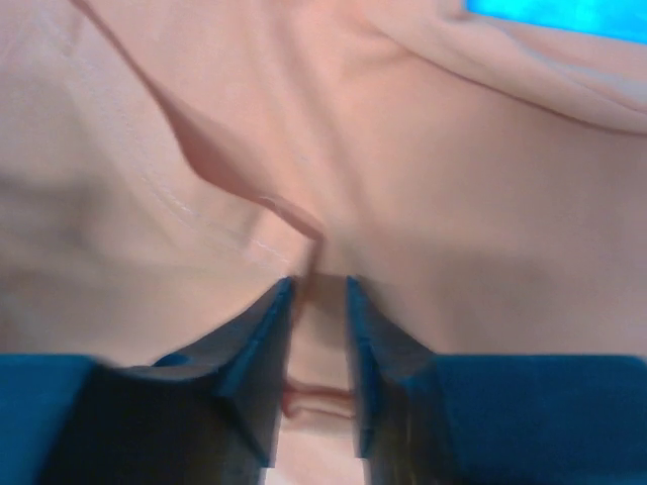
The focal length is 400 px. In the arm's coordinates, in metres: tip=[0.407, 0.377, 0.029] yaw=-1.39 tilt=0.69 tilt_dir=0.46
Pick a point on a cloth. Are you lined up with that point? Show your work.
Cloth: at (200, 151)
Spot straight below the gripper: (321, 284)
Error right in the picture ≈ -0.047 m
Error up in the picture ≈ 0.050 m
Picture right, in the arm's axes = (cos(yaw), sin(yaw)) = (cos(-1.39), sin(-1.39)) = (0.180, -0.984)
Picture up, in the arm's axes = (-sin(yaw), cos(yaw)) = (0.984, 0.180)
Move = error right * picture right + error up * picture up = -0.047 * (0.180, -0.984) + 0.050 * (0.984, 0.180) = (0.041, 0.055) m
Target = tip + move = (0.407, 0.377) + (0.041, 0.055) = (0.448, 0.432) m
Distance to move = sqrt(0.041^2 + 0.055^2) = 0.069 m
Lined up (within 0.02 m)? 0.069 >= 0.02, so no
